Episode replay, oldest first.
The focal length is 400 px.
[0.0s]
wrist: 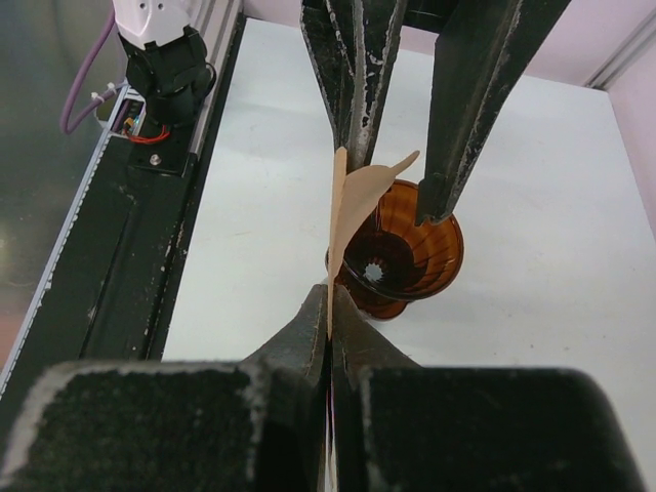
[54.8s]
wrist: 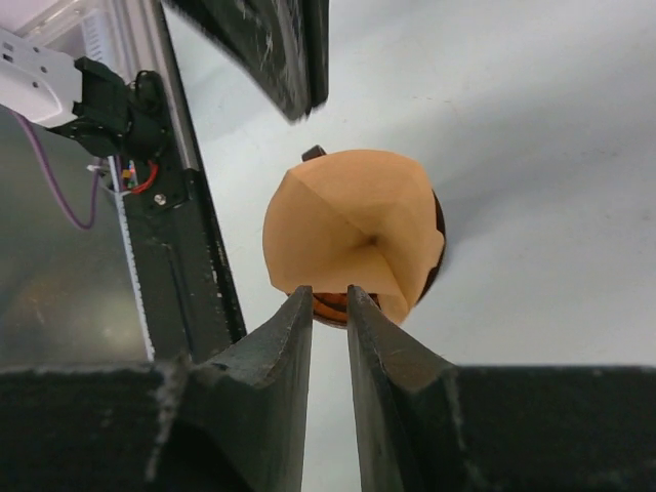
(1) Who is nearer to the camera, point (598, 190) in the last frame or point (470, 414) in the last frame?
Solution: Point (470, 414) in the last frame
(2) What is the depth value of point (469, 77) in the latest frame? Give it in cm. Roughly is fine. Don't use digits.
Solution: Forty-two centimetres
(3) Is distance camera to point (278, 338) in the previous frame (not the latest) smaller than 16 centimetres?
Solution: Yes
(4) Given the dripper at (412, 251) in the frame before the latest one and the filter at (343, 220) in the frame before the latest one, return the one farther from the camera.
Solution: The dripper
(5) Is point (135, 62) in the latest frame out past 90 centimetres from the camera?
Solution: No
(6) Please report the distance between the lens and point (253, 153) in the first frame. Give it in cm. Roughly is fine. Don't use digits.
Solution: Fifty-seven centimetres
